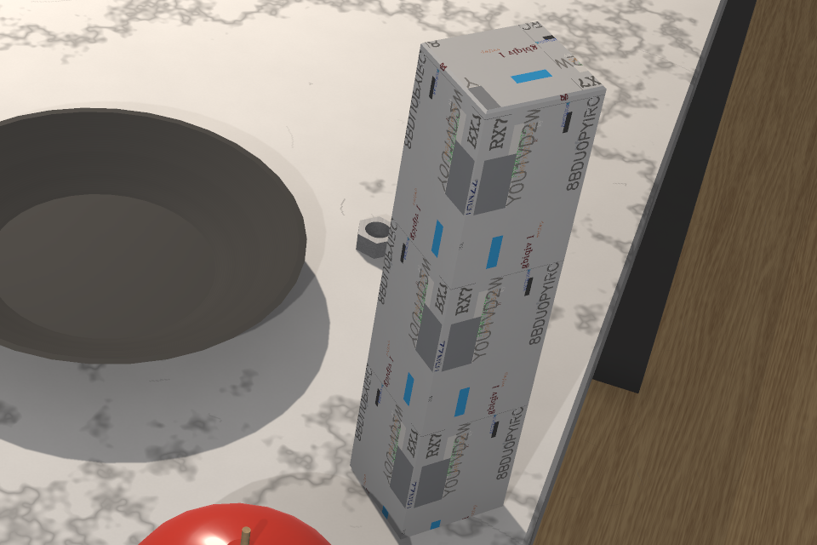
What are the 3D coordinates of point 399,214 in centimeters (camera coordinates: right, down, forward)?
(-0.3, -1.9, 59.2)

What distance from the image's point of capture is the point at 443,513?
25.57 inches

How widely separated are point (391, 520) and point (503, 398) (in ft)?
0.210

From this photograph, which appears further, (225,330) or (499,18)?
(499,18)

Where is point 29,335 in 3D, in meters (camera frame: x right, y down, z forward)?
(-0.141, 0.023, 0.686)

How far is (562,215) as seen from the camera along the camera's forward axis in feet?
1.896

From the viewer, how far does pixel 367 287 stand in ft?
2.464

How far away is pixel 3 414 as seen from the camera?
668 mm

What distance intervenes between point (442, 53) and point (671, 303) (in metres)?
1.280

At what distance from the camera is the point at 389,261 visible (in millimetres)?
606

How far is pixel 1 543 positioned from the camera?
0.621 m

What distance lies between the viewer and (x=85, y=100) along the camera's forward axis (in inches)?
32.44

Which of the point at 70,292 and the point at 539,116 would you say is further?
the point at 70,292

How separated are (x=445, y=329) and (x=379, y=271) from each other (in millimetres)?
178

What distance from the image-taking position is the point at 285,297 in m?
0.739

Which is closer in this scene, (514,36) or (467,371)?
(514,36)

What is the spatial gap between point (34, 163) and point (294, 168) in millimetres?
114
